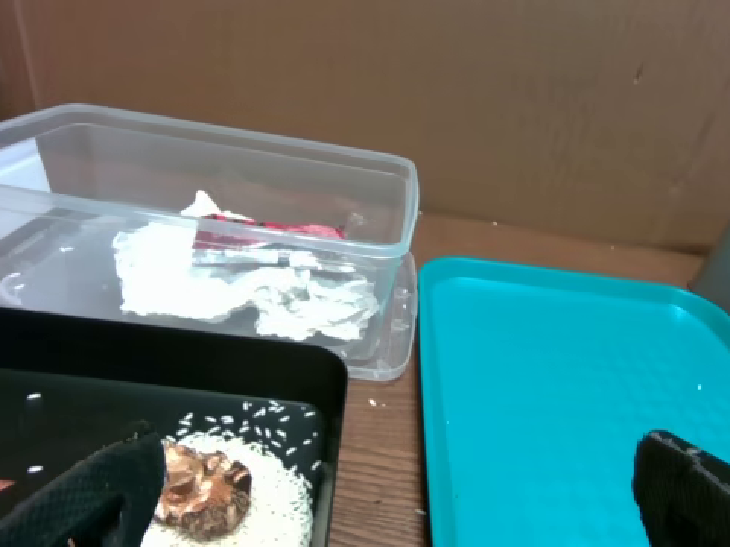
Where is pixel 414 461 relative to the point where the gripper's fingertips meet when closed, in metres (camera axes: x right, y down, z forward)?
(0.024, 0.078, 0.198)

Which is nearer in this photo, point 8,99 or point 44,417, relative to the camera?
point 44,417

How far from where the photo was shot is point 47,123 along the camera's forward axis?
419 millimetres

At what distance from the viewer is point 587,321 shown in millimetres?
440

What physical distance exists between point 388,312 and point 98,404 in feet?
0.692

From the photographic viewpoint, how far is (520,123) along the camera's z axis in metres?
0.546

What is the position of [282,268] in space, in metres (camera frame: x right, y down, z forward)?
(-0.052, -0.003, 0.317)

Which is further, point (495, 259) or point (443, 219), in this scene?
point (443, 219)

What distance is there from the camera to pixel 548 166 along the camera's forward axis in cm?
56.9

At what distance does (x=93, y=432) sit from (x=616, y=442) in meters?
0.322

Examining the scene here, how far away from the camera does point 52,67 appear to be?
574mm

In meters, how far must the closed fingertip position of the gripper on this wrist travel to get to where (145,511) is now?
0.047

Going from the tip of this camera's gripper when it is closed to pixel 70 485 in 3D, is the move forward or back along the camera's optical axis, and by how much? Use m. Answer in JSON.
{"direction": "back", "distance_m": 0.022}

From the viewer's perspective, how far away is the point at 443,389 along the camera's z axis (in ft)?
1.124

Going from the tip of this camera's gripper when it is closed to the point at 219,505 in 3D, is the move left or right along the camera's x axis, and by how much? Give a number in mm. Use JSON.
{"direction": "left", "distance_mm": 73}

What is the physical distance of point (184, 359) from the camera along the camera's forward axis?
0.311 meters

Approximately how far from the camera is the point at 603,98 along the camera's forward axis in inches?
20.53

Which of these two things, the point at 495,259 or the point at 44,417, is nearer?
the point at 44,417

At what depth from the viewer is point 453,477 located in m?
0.280

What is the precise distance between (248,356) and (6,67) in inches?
20.13

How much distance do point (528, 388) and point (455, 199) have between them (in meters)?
0.305

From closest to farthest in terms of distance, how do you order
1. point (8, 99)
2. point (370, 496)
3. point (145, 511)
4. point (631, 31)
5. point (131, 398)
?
1. point (145, 511)
2. point (370, 496)
3. point (131, 398)
4. point (631, 31)
5. point (8, 99)

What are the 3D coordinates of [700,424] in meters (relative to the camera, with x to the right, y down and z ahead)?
(0.243, 0.110, 0.338)

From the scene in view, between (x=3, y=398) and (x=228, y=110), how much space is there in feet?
1.253

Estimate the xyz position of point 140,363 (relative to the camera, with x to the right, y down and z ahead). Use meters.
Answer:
(-0.138, 0.056, 0.314)

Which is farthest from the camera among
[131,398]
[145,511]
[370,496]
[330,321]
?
[330,321]

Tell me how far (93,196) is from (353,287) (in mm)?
313
